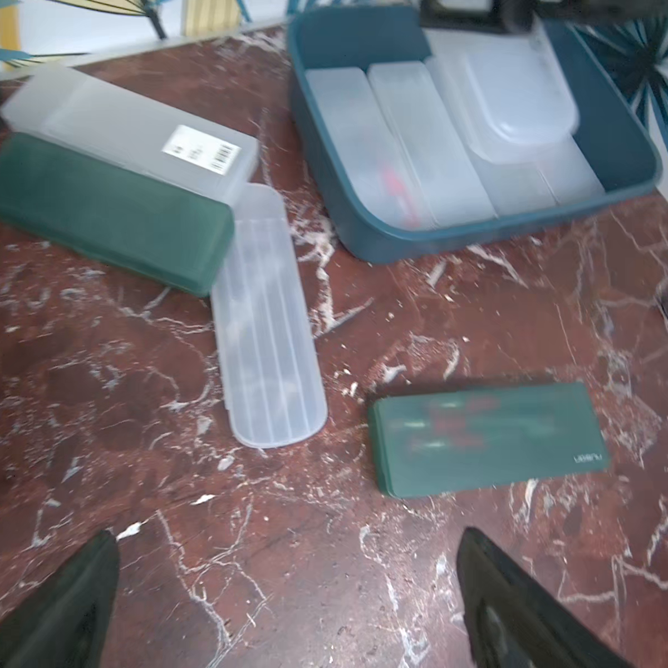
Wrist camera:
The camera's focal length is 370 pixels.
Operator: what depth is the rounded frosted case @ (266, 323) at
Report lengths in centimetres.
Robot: 31.4
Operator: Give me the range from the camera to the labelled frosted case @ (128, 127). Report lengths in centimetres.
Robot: 32.6
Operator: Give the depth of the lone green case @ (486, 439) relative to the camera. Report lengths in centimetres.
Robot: 30.1
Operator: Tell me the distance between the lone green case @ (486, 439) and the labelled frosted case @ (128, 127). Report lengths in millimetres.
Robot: 389
